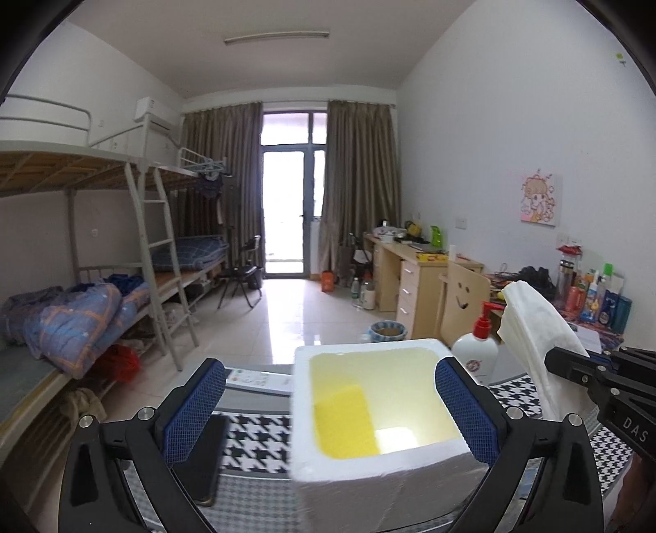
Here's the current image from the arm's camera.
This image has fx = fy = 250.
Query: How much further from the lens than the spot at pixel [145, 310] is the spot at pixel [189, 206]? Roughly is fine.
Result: 6 feet.
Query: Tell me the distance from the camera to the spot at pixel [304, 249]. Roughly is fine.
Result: 12 feet.
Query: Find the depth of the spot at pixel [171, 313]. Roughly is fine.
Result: 6 feet.
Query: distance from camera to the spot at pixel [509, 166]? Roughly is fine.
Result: 4 feet.
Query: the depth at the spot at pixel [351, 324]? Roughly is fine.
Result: 8 feet.
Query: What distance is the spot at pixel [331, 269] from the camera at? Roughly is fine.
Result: 12 feet.
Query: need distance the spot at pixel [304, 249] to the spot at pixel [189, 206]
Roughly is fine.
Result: 6 feet.
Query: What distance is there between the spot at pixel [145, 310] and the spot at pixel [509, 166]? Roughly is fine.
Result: 9 feet.
